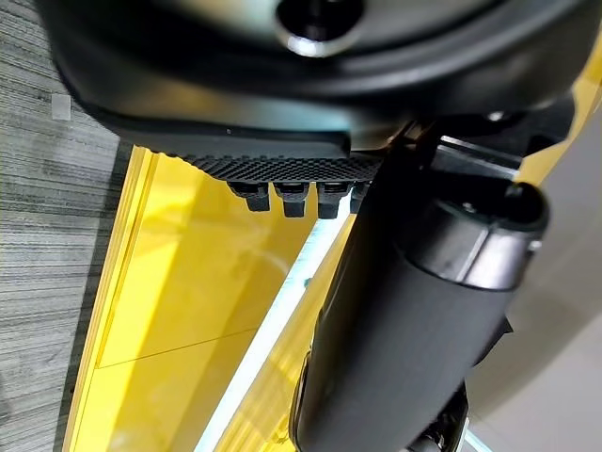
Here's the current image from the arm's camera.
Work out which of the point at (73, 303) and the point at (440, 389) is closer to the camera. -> point at (440, 389)
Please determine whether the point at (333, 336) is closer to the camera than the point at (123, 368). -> Yes.
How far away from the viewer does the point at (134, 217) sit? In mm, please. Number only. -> 484
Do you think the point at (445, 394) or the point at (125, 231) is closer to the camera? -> point at (445, 394)
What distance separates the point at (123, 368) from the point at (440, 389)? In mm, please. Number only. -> 812
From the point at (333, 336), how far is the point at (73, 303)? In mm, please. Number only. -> 908
